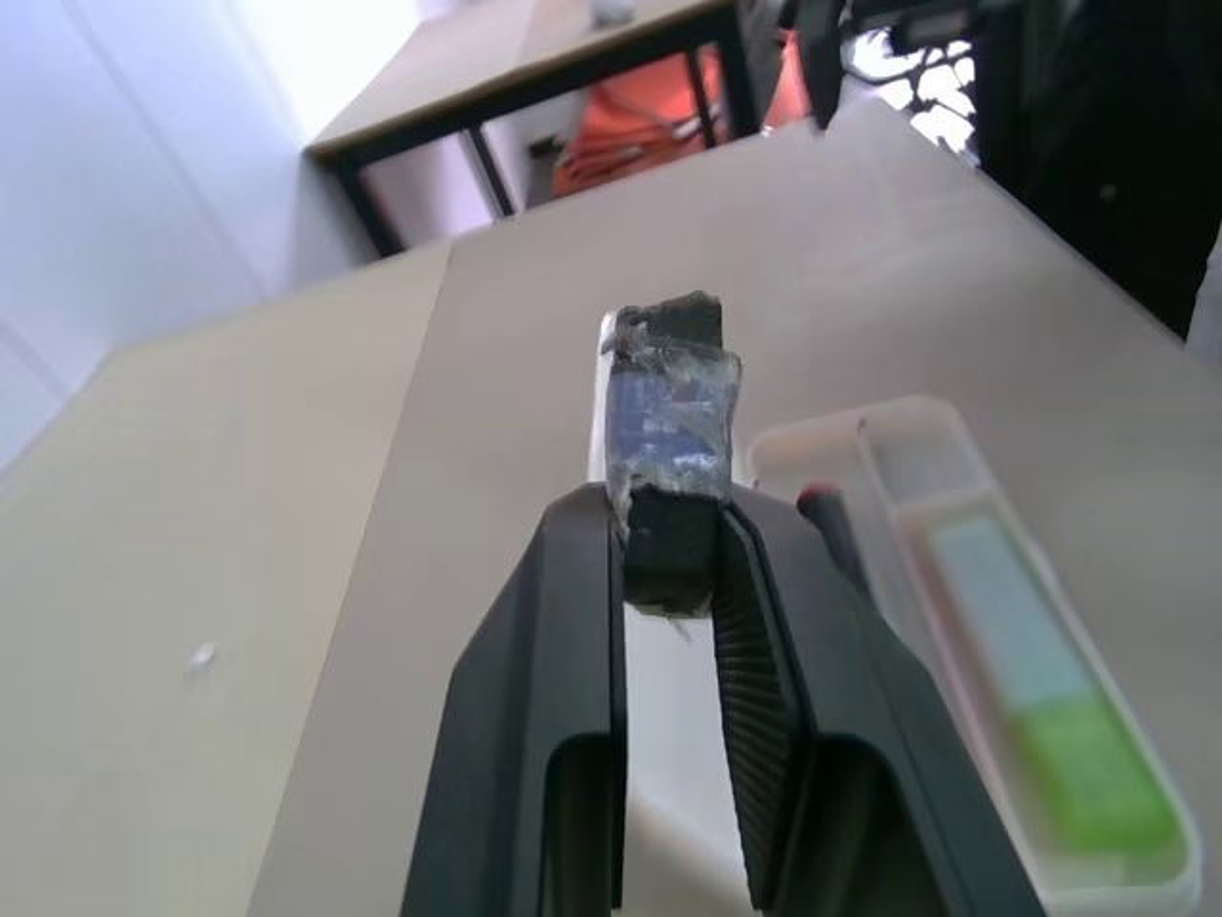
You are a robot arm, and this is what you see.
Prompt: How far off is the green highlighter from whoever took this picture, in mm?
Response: 188 millimeters

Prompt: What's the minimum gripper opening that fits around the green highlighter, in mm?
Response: 29 millimeters

